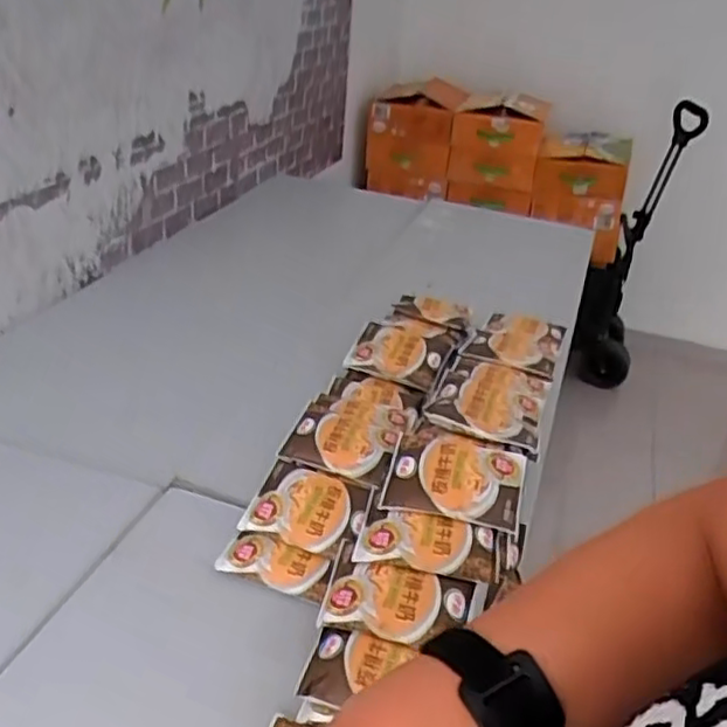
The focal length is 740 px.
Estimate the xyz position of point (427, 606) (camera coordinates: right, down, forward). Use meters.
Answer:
(0.056, 0.212, 0.647)

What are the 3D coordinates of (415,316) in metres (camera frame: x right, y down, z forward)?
(0.082, -0.075, 1.170)

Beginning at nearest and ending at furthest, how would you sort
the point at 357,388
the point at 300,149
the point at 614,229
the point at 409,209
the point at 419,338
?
the point at 357,388 < the point at 419,338 < the point at 409,209 < the point at 300,149 < the point at 614,229

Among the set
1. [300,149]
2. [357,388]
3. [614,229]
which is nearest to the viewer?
[357,388]

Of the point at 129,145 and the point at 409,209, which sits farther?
the point at 409,209

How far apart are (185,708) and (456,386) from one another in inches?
18.43

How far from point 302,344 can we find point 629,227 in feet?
3.87

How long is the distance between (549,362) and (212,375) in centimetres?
88.0

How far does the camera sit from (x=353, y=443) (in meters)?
0.83

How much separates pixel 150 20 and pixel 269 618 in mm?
997

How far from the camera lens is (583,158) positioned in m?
2.17

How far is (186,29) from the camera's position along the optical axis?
1.37 meters

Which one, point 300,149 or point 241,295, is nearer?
point 241,295

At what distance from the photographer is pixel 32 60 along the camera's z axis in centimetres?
101.9

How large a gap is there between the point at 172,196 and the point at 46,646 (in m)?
0.98

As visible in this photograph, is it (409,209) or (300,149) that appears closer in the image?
(409,209)

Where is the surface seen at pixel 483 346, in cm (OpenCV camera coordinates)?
(17.1, -2.4, 105.9)

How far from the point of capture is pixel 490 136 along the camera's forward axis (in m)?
2.25

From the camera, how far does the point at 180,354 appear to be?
1610 millimetres

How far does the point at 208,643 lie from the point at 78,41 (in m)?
0.86

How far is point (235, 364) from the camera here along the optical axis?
1.74 meters

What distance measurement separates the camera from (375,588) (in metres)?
0.66

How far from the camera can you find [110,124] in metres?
1.21
